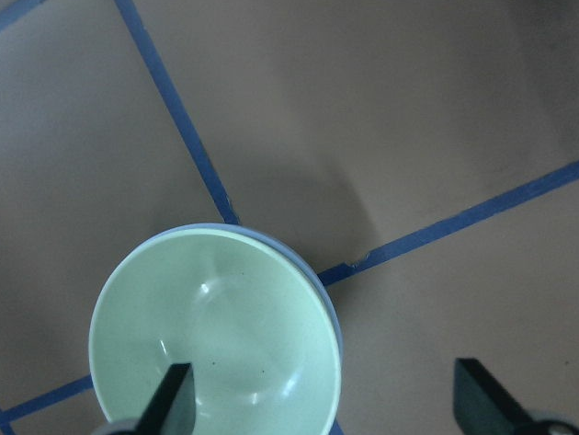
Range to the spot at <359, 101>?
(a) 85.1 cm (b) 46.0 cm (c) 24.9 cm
(c) 24.9 cm
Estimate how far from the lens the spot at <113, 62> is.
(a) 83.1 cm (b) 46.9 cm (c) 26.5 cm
(c) 26.5 cm
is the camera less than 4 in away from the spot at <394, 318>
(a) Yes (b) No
(b) No
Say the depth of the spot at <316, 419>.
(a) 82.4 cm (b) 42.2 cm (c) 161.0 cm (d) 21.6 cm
(d) 21.6 cm
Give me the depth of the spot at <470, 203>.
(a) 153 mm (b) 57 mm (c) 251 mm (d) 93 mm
(c) 251 mm
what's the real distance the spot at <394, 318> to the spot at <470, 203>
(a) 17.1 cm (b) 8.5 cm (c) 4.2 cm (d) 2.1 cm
(b) 8.5 cm
